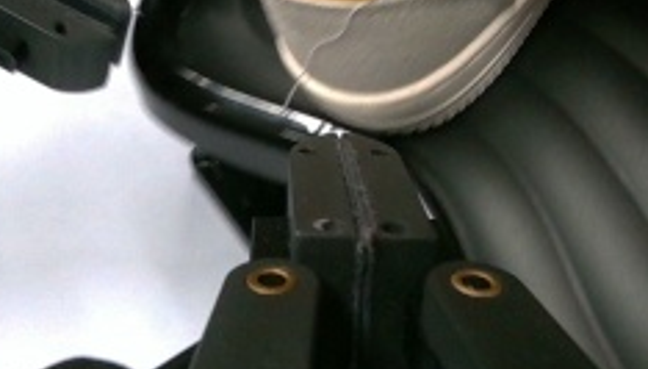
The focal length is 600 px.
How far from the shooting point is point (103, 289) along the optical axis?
0.260m

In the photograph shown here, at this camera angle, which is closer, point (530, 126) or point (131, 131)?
point (530, 126)

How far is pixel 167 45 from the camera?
7.87 inches

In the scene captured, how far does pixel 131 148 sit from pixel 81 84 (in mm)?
170

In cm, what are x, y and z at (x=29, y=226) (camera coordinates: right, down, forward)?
(-14.3, 2.0, 28.4)

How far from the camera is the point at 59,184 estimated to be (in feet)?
0.977

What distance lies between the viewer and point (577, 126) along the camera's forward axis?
14.6cm

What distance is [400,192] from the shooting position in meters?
0.087

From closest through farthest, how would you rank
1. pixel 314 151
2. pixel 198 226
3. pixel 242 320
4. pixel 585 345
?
pixel 242 320
pixel 314 151
pixel 585 345
pixel 198 226

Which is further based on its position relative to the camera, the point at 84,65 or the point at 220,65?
the point at 220,65

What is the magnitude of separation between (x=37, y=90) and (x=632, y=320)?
32.5 centimetres

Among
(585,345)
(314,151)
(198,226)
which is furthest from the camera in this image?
(198,226)

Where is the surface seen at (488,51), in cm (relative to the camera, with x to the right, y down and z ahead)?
(3.8, -3.1, 14.3)

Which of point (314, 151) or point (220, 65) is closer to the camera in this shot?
point (314, 151)

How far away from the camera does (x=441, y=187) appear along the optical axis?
156 millimetres

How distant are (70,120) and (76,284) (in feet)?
0.349

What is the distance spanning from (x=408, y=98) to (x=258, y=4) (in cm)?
8.5

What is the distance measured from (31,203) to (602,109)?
0.258 metres

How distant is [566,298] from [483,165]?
36 millimetres

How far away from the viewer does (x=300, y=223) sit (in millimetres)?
79

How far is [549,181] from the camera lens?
0.479ft

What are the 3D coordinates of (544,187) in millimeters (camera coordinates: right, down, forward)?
(51, 0, 146)

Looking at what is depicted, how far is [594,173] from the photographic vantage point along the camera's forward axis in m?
0.142
